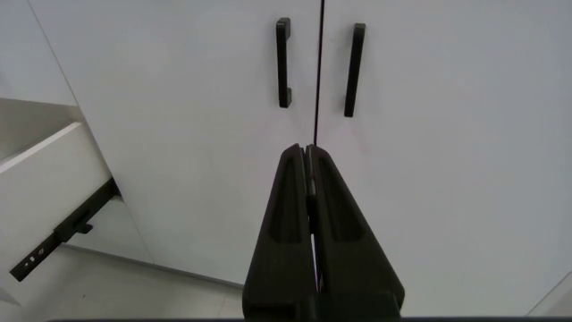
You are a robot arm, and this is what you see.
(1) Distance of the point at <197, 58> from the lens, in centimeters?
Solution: 36.8 cm
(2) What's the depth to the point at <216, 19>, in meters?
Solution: 0.332 m
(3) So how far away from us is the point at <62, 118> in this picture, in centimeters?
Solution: 55.1 cm
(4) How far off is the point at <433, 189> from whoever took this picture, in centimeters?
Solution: 40.0 cm
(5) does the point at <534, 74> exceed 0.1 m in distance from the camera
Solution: yes
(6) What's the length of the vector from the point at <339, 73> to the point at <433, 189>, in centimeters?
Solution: 21.0 cm
